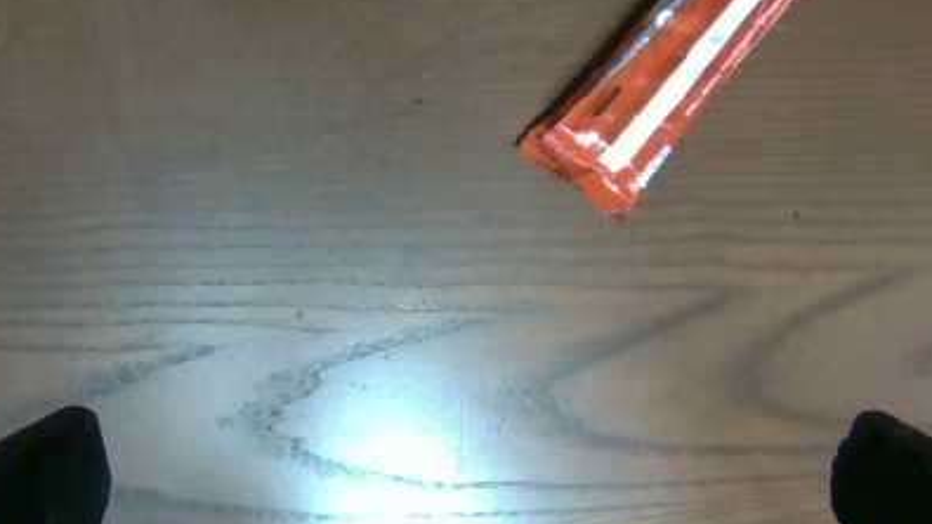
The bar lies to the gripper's right.
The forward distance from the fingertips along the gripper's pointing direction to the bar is 0.224 meters.
